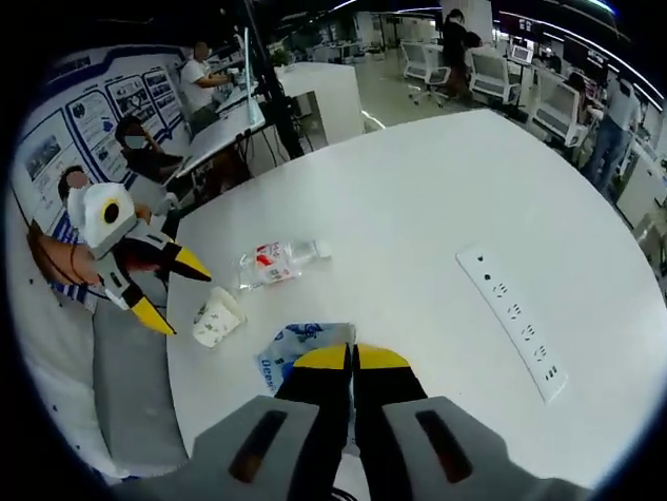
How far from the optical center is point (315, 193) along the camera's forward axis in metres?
0.474

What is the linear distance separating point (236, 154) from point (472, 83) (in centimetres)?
273.0

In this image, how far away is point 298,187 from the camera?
0.502 m

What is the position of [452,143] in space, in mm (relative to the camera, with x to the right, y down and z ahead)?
(319, -288, 491)

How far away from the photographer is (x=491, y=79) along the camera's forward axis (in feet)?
4.686

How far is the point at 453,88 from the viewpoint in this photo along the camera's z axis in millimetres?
2128

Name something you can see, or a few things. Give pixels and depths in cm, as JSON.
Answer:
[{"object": "paper cup", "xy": [217, 316], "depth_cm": 28.7}]

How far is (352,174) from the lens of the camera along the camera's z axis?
1.593 ft

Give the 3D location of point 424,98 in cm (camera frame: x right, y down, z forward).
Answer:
(129.9, -223.1, 251.3)

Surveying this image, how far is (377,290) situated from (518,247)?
0.876 feet

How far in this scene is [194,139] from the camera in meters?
0.593

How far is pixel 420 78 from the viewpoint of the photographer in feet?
7.107

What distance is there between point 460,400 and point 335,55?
19.129 feet

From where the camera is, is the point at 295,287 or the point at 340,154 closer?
the point at 295,287

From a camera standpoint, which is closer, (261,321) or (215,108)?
(261,321)

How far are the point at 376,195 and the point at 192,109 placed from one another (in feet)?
7.161

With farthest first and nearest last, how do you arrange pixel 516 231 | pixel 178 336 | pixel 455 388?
pixel 178 336, pixel 516 231, pixel 455 388

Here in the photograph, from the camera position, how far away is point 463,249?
319 mm
